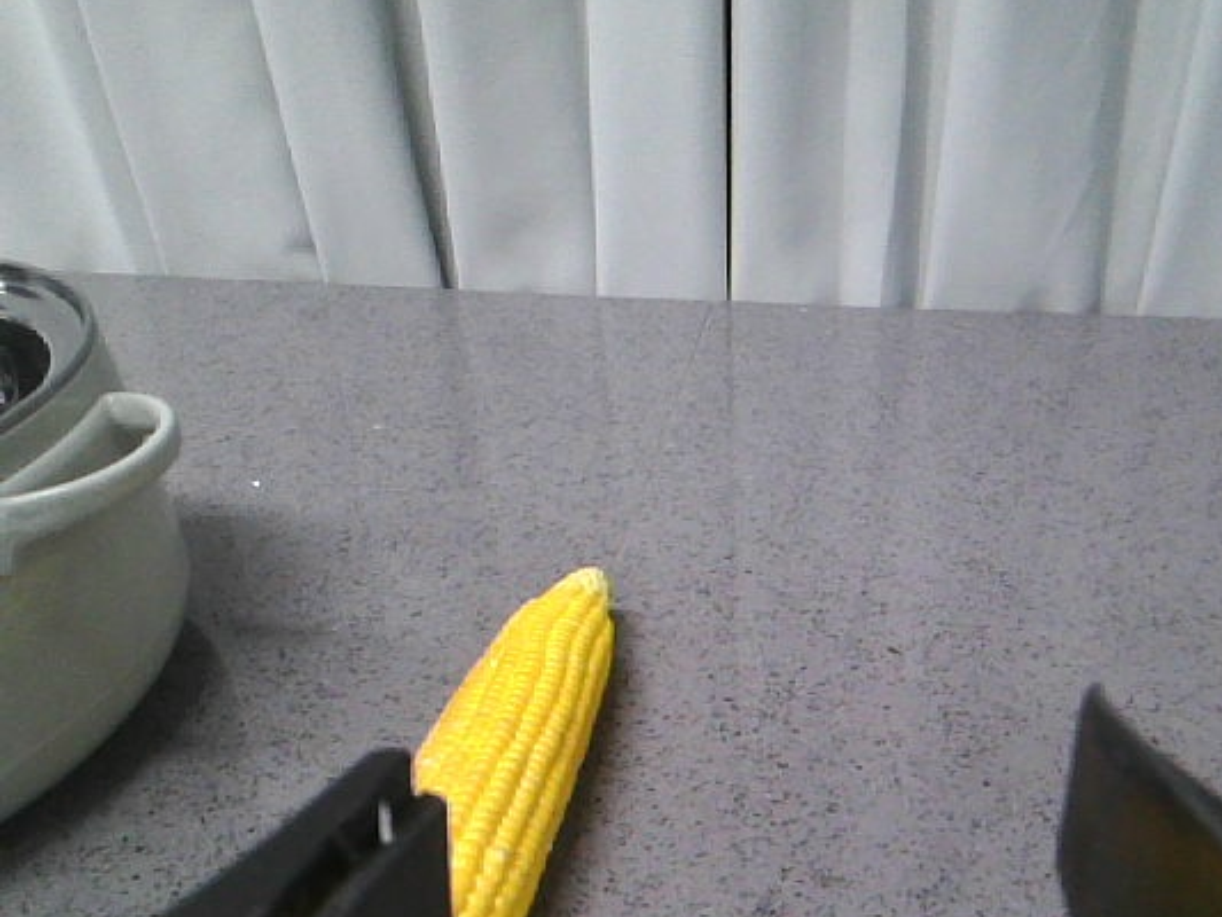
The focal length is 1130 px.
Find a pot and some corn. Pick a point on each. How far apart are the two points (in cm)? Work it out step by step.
Pot: pixel (95, 560), depth ~ 36.5 cm
Corn: pixel (500, 755), depth ~ 34.2 cm
Gap across the image ~ 14.6 cm
Depth gap = 36.5 - 34.2 = 2.3 cm
Distance = sqrt(gap across the image**2 + depth gap**2) = sqrt(14.6**2 + 2.3**2) = 14.8 cm
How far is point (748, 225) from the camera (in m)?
0.730
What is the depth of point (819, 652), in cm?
45.0
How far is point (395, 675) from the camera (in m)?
0.443
